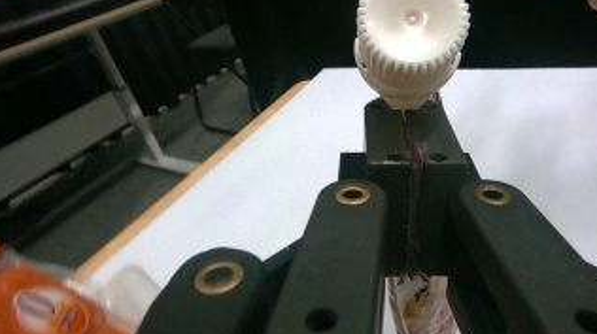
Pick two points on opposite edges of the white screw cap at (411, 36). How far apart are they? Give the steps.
True size ≈ 2.2 cm
Edges: (358, 36), (465, 36)
Apparent size = 465 - 358 = 107 px
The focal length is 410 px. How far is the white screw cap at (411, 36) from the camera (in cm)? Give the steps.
Depth = focal length · true size / apparent size = 410 · 2.2 / 107 = 8.4 cm
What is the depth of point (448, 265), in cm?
8.5
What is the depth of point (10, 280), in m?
0.218
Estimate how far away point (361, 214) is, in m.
0.066
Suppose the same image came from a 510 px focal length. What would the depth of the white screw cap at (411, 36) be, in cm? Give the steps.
Depth = focal length · true size / apparent size = 510 · 2.2 / 107 = 10.5 cm
